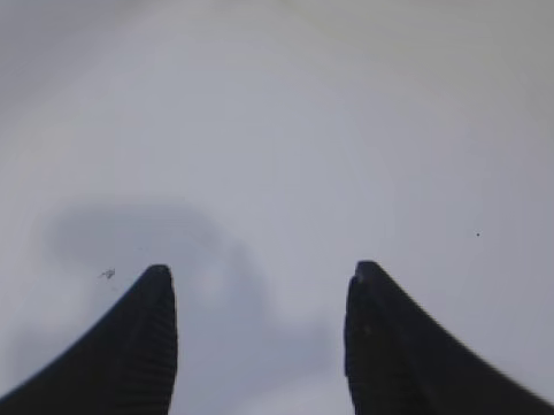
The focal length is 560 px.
Operator: i need the depth for the surface at (225, 324)
Robot: around 31.4 cm
Operator: i need the depth for the surface at (31, 105)
Robot: around 34.9 cm
Operator: i need the depth for the surface at (162, 400)
Robot: around 10.7 cm
Operator: i need the depth for the surface at (49, 54)
Robot: around 36.5 cm
Operator: i need the depth for the surface at (232, 170)
Robot: around 35.1 cm
Operator: i need the depth for the surface at (167, 402)
Robot: around 11.2 cm
Operator: How far is the surface at (301, 148) from where the picture was taken?
Robot: around 36.4 cm
